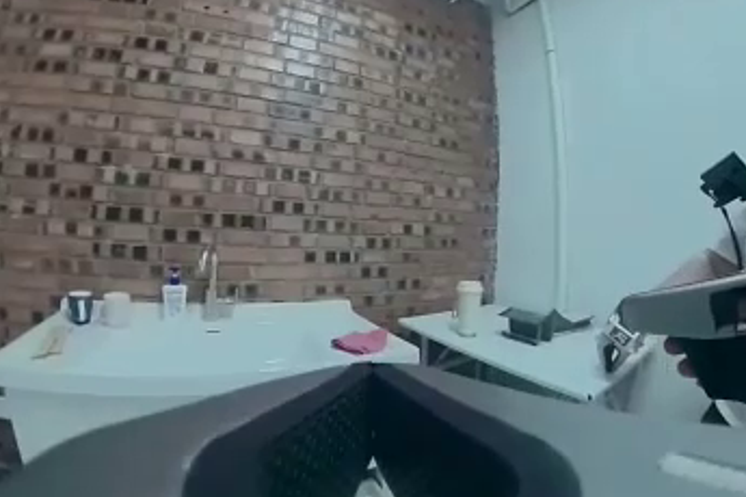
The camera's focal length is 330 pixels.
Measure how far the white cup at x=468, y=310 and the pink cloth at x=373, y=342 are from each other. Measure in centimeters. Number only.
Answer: 39.3
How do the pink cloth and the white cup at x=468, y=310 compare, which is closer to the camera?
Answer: pink cloth
